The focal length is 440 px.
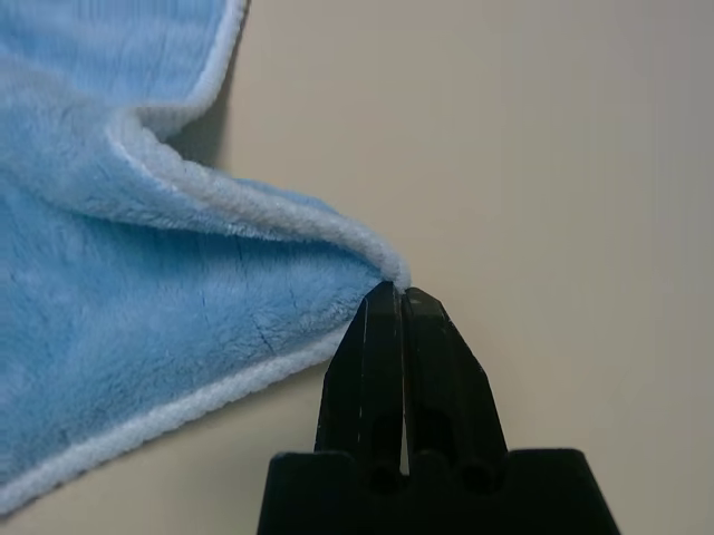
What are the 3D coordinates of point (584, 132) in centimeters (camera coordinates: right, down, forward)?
(12.6, -7.2, 23.4)

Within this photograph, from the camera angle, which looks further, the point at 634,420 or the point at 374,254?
the point at 634,420

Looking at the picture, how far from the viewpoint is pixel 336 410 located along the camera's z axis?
0.083 meters

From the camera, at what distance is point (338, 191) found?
0.619 ft

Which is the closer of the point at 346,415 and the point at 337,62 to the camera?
the point at 346,415

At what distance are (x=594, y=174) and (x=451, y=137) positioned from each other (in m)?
0.083

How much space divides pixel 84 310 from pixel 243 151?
0.085 m

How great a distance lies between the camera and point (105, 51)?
0.489ft

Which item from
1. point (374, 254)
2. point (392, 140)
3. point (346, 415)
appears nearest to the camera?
point (346, 415)

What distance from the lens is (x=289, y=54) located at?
0.196 metres

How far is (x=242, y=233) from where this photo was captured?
0.121 m

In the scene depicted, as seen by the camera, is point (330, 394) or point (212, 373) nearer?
point (330, 394)

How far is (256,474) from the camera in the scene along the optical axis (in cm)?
16.0

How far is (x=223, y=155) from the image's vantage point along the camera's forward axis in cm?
17.6

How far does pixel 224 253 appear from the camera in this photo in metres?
0.134

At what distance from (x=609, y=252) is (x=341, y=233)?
0.170 metres

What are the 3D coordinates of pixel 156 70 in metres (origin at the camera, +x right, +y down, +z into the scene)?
(-0.067, -0.068, 0.152)

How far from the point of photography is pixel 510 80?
0.229 meters

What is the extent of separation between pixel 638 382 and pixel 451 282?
111mm

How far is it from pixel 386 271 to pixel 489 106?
140 millimetres

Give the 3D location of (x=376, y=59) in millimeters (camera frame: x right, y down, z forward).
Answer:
(13, -100, 211)

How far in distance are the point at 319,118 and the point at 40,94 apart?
10.3cm

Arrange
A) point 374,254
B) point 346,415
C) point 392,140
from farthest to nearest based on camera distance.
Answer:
point 392,140 → point 374,254 → point 346,415
